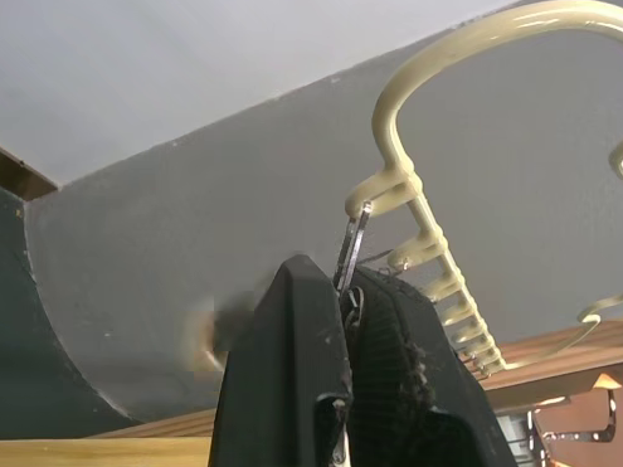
Guess how far pixel (78, 30) is from the lens. Measure in mm.
697 millimeters
Straight-line distance, pixel (227, 380) to pixel (67, 90), in mm?
852 millimeters
Estimate how far from the lens pixel (227, 380) is. Measure in mm.
69 millimeters
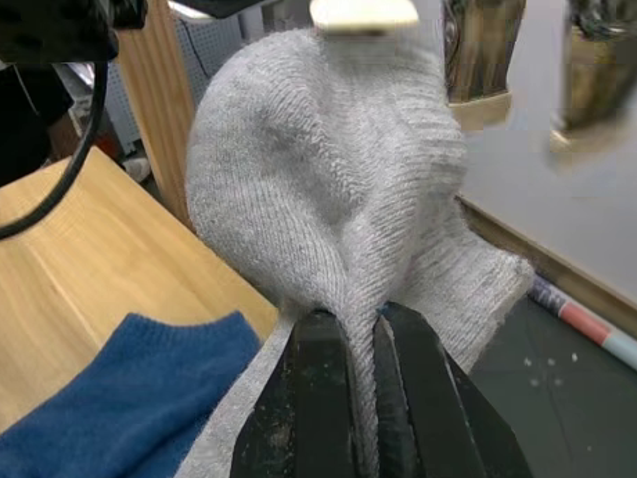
Guess how far pixel (238, 383) is from the lens. Measure in mm.
105 millimeters
Straight-line distance, pixel (61, 20) to pixel (414, 376), in mm?
115 millimeters
Estimate how far from the lens pixel (414, 376) is. Measure in mm.
71 millimeters
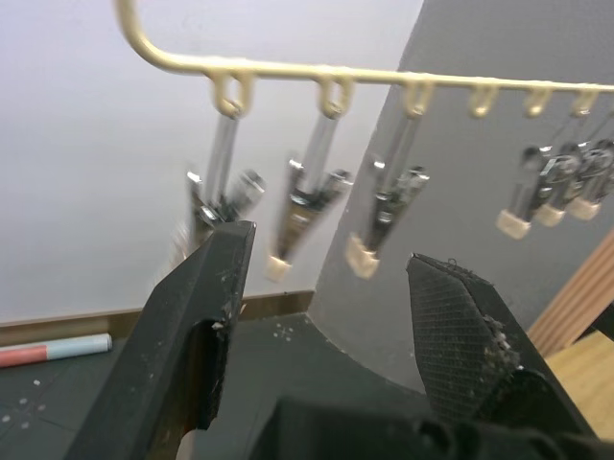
Guess how far pixel (413, 297) is from the lens. Measure in mm.
99 millimeters
Straight-line distance, pixel (413, 297) to pixel (326, 75), in mm?
93 millimeters
Estimate how far from the lens pixel (252, 68) is. Measure in mm.
133 millimeters
